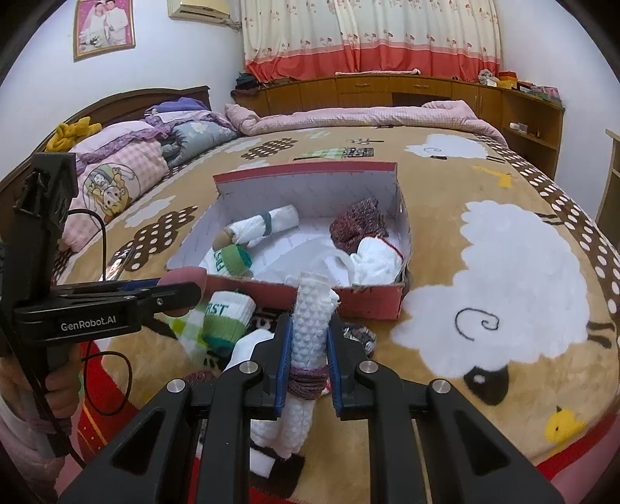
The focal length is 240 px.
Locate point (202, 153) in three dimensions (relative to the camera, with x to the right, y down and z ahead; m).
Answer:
(-0.582, -0.577, 1.103)

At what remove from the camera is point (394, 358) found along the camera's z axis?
0.605 feet

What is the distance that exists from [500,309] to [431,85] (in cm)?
238.4

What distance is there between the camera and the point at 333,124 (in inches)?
40.23

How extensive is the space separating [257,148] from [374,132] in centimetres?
48.0

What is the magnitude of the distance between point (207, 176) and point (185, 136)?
0.467 meters

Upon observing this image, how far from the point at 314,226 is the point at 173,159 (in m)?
1.065

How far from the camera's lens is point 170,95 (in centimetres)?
135.3

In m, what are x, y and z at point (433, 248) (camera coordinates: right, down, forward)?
(0.153, -0.015, 0.270)

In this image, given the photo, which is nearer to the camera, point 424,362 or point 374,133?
point 424,362

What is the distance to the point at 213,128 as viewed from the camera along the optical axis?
1106 millimetres

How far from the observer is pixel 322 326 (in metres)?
0.108

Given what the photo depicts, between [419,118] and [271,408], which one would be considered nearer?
[271,408]

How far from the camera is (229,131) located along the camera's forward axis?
121.5cm

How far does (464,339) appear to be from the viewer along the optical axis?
0.177m

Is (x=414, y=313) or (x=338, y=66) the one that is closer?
(x=414, y=313)

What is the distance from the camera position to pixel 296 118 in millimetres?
1140
